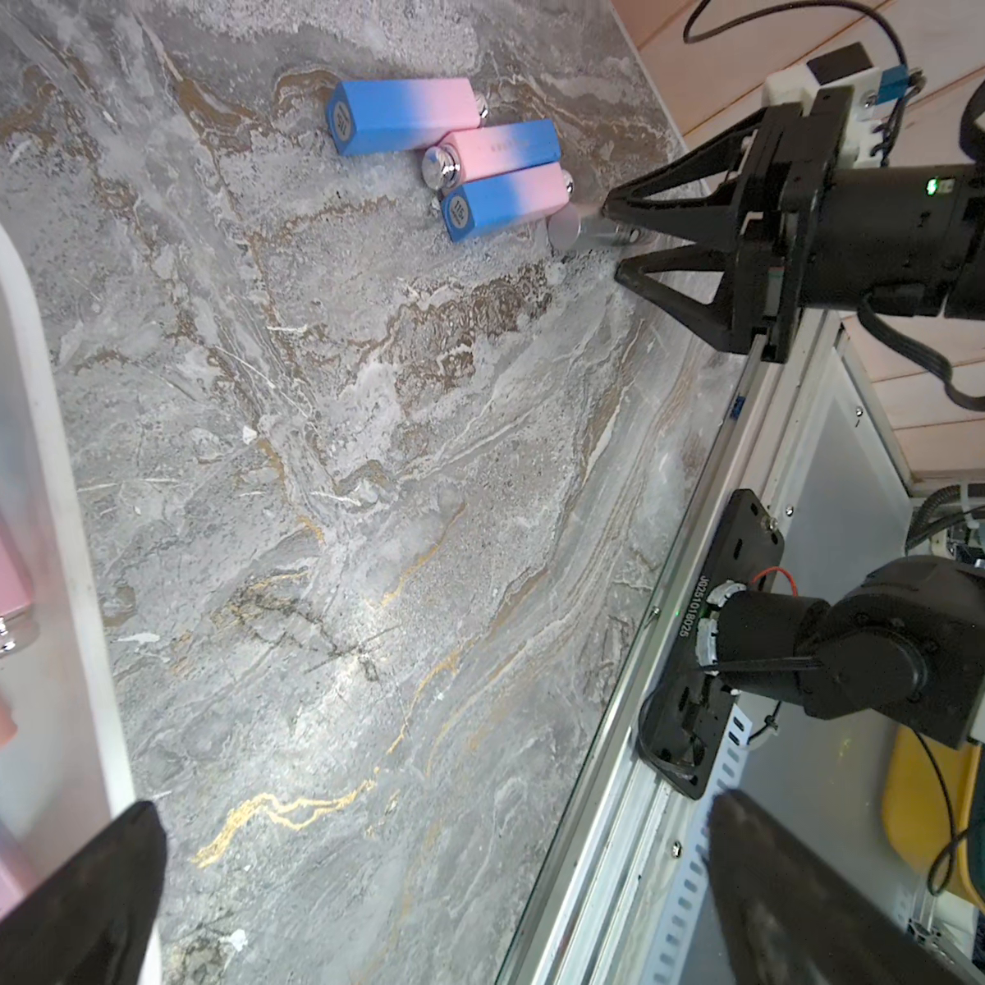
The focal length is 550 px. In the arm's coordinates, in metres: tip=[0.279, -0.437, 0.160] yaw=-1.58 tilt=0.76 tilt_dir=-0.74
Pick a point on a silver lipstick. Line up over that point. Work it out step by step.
Silver lipstick: pixel (580, 231)
Going straight down, the gripper lands at: (240, 667)
Gap right in the image ~ 0.172 m
Gap up in the image ~ 0.206 m
Image right, in the arm's axes = (cos(yaw), sin(yaw)) = (cos(-1.58), sin(-1.58)) = (-0.009, -1.000)
Image up, in the arm's axes = (-sin(yaw), cos(yaw)) = (1.000, -0.009)
Move = gap right * image right + gap up * image up = 0.172 * (-0.009, -1.000) + 0.206 * (1.000, -0.009) = (0.204, -0.174) m
Goal = tip + move = (0.279, -0.437) + (0.204, -0.174) = (0.483, -0.611) m
Distance to move = sqrt(0.204**2 + (-0.174)**2) = 0.268 m
Lined up already (within 0.02 m)? 0.268 >= 0.02, so no
